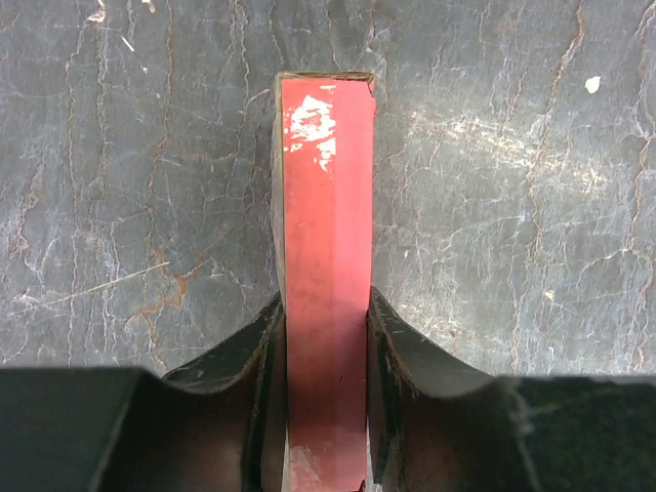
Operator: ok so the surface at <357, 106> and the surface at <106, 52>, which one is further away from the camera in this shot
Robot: The surface at <106, 52>
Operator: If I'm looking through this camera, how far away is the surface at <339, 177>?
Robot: 10.9 cm
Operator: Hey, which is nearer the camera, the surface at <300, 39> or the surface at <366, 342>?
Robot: The surface at <366, 342>
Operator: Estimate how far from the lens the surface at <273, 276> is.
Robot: 19.9 cm
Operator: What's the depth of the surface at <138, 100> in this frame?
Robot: 18.6 cm
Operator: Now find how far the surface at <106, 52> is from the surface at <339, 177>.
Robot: 14.7 cm
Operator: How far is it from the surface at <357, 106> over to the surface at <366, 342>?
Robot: 6.6 cm
